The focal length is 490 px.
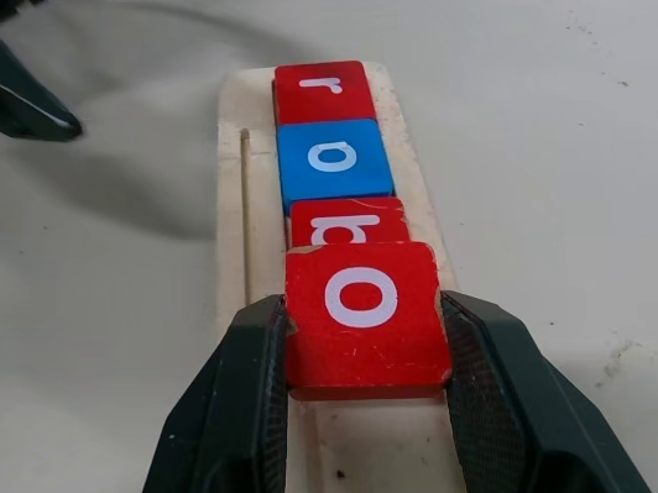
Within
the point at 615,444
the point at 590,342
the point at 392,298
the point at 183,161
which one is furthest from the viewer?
the point at 183,161

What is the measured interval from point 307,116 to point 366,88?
0.080 ft

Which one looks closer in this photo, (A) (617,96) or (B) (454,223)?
(B) (454,223)

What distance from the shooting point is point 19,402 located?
0.114 metres

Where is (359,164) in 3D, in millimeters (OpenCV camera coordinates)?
(9, -24, 143)

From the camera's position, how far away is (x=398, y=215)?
0.409 ft

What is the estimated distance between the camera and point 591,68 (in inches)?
7.59

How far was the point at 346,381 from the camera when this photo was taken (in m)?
0.087

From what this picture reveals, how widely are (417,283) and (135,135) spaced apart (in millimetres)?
120

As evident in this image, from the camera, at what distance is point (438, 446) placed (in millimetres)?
104

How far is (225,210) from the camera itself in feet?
0.475

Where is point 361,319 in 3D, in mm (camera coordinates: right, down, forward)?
(6, 14, 94)

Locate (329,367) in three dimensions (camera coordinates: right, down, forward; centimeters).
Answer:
(0.0, 2.2, 8.9)

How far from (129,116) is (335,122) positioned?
77 mm

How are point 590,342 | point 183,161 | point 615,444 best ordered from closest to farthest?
point 615,444, point 590,342, point 183,161

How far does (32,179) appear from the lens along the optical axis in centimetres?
15.7

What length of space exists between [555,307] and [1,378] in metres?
0.143

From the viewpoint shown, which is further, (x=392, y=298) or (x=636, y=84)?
(x=636, y=84)

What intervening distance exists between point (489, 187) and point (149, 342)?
0.360ft

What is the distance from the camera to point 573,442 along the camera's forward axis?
6.0cm

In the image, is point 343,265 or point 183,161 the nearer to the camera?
point 343,265

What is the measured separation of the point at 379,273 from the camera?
100 mm

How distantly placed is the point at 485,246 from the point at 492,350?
0.072 m
